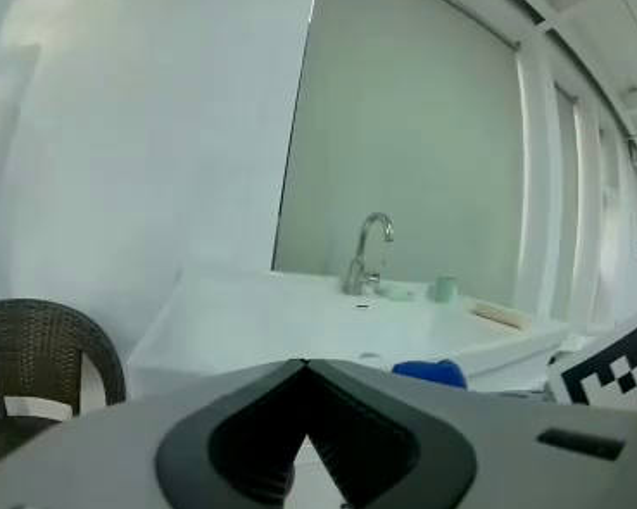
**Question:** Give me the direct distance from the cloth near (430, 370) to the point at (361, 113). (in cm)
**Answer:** around 118.0 centimetres

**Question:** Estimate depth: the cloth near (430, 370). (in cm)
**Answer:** around 19.7 centimetres

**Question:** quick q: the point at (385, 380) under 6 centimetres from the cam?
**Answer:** no

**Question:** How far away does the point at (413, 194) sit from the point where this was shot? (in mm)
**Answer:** around 1216 millimetres

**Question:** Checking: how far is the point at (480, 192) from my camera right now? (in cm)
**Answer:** around 139.0 centimetres

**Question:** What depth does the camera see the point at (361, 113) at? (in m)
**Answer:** around 1.100 metres

